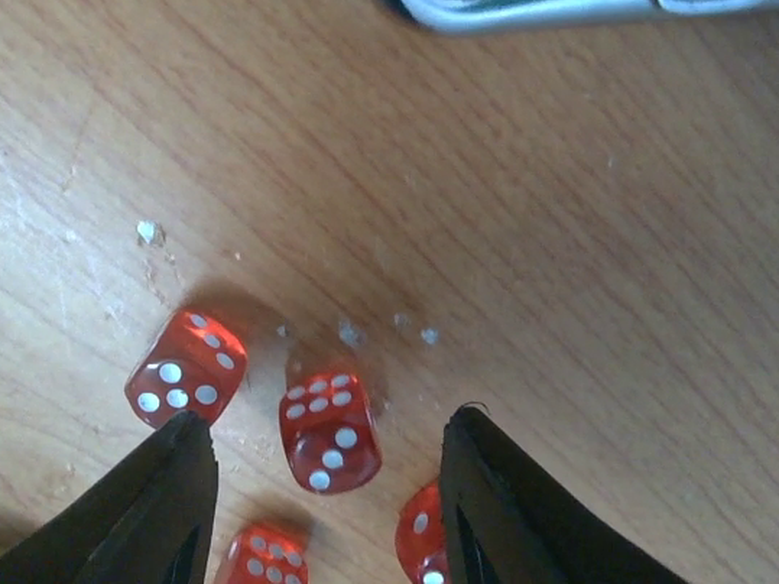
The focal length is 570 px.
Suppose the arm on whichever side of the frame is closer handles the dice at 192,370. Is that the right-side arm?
No.
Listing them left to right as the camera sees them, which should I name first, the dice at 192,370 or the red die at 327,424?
The dice.
